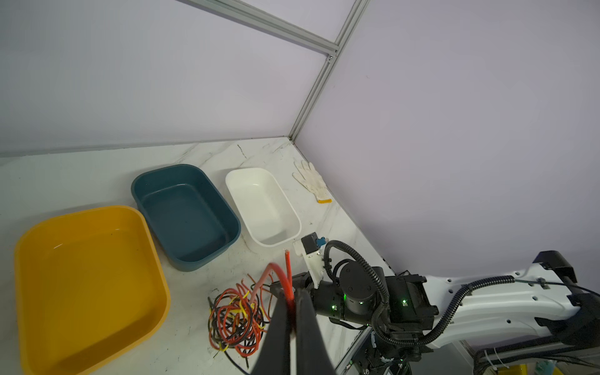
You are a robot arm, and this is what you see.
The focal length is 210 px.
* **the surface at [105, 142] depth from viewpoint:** 56.9 cm
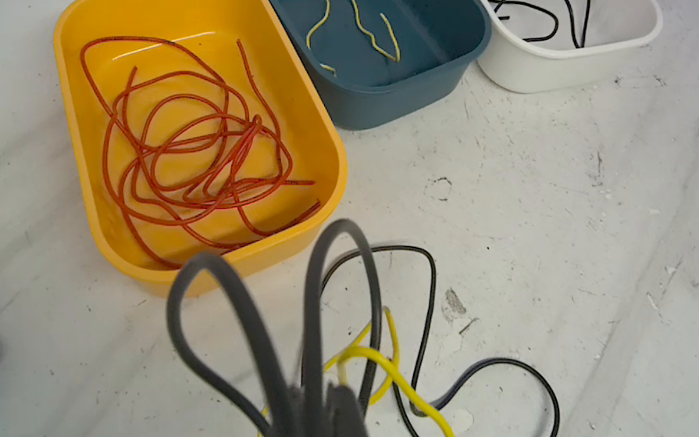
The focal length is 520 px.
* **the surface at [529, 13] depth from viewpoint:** 52.9 cm
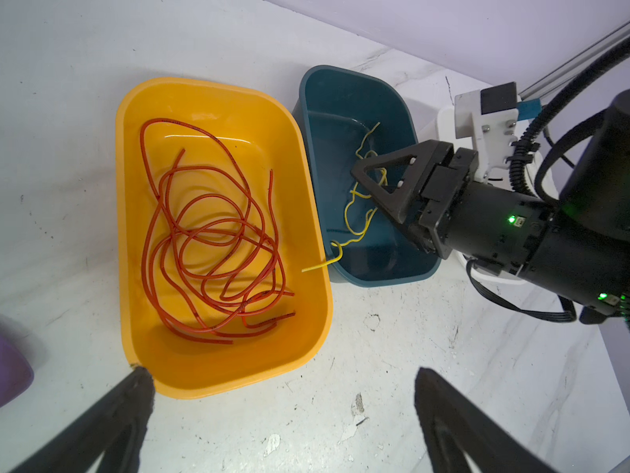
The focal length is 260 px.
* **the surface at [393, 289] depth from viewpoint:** 36.6 cm
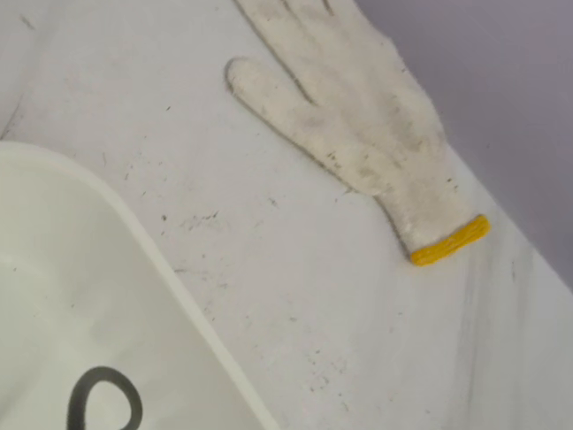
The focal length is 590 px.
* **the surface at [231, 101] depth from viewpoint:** 35.6 cm
